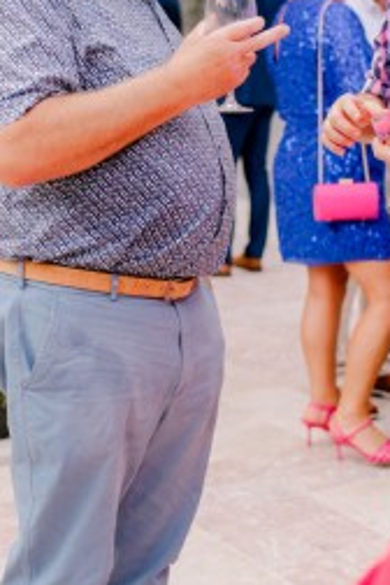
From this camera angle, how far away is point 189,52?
2.63 meters

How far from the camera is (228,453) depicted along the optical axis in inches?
221

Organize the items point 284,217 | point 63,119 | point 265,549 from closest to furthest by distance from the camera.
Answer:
1. point 63,119
2. point 265,549
3. point 284,217

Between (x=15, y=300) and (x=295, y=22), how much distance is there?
2849 millimetres

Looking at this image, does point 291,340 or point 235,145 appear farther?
point 235,145

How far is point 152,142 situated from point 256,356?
14.1 feet

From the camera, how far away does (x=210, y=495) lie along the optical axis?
5162 mm

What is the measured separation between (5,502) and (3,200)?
2441 millimetres

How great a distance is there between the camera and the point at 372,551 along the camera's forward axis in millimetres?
4687

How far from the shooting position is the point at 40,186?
2.80 m

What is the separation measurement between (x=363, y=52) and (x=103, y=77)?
9.21 feet

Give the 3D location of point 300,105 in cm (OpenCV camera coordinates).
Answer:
(40, -70, 560)

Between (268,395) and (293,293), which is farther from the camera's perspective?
(293,293)

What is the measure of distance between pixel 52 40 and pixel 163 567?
1187mm

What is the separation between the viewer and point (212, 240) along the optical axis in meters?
2.94

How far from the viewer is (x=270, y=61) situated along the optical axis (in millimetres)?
5951

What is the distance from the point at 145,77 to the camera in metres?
2.64

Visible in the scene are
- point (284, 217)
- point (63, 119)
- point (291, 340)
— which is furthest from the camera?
point (291, 340)

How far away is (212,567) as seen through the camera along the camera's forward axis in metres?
4.53

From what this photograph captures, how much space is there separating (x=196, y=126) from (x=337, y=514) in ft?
7.82

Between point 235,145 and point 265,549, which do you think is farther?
point 235,145

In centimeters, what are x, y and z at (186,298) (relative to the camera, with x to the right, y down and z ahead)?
(-2, 1, 301)

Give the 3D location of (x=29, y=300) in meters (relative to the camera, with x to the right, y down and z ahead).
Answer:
(-0.31, 0.02, 2.83)
